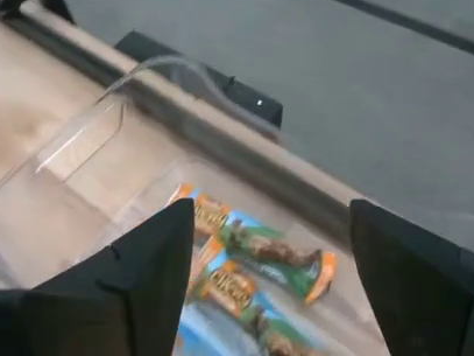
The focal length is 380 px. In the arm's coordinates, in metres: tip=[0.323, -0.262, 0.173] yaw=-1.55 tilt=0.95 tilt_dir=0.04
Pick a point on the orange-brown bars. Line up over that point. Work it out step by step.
Orange-brown bars: at (259, 258)
Spot straight below the gripper: (258, 321)
Error right in the picture: about 0.002 m
Error up in the picture: about 0.048 m
Picture right, in the arm's axes = (cos(yaw), sin(yaw)) = (cos(-1.55), sin(-1.55)) = (0.021, -1.000)
Picture up, in the arm's axes = (-sin(yaw), cos(yaw)) = (1.000, 0.021)
Move = error right * picture right + error up * picture up = 0.002 * (0.021, -1.000) + 0.048 * (1.000, 0.021) = (0.048, -0.001) m
Target = tip + move = (0.323, -0.262) + (0.048, -0.001) = (0.371, -0.263) m
Length of the move = sqrt(0.048^2 + (-0.001)^2) = 0.048 m
Already lined up (within 0.02 m)? 0.048 >= 0.02, so no
